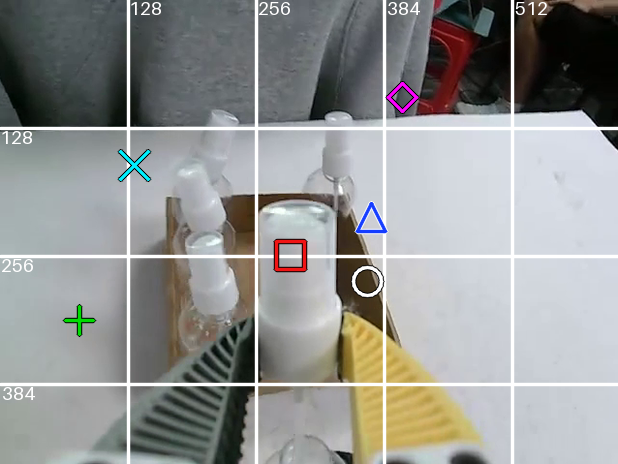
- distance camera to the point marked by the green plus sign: 32 centimeters
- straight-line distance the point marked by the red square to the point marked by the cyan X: 36 centimeters
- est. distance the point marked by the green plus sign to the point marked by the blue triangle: 27 centimeters
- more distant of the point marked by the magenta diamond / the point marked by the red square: the point marked by the magenta diamond
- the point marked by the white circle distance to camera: 32 centimeters
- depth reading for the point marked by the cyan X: 41 centimeters
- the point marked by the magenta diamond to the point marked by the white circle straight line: 31 centimeters
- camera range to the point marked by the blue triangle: 43 centimeters
